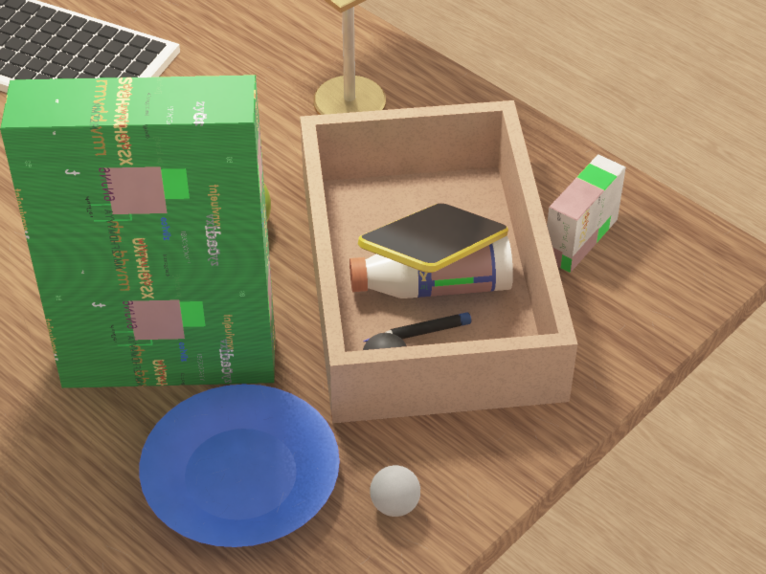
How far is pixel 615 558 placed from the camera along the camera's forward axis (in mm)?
2280

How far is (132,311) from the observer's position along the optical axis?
4.108 ft

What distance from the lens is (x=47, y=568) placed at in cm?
120.3

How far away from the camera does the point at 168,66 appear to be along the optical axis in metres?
1.607

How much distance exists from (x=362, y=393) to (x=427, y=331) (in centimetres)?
10.9

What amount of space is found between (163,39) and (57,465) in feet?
1.740

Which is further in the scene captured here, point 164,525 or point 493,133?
point 493,133

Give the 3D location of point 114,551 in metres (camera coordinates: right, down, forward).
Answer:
(-0.208, 0.205, 1.213)

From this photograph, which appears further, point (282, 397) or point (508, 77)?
point (508, 77)

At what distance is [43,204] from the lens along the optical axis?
116.1 cm

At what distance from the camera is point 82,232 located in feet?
3.886

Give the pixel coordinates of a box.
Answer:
(146,227)

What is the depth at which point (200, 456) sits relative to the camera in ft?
4.165

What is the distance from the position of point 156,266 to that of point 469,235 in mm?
279

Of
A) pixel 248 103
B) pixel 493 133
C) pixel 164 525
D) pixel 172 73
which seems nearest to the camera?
pixel 248 103

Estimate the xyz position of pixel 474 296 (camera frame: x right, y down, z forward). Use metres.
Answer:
(0.081, 0.008, 1.390)

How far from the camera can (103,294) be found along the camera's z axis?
1.236m

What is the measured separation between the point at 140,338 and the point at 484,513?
31.3cm
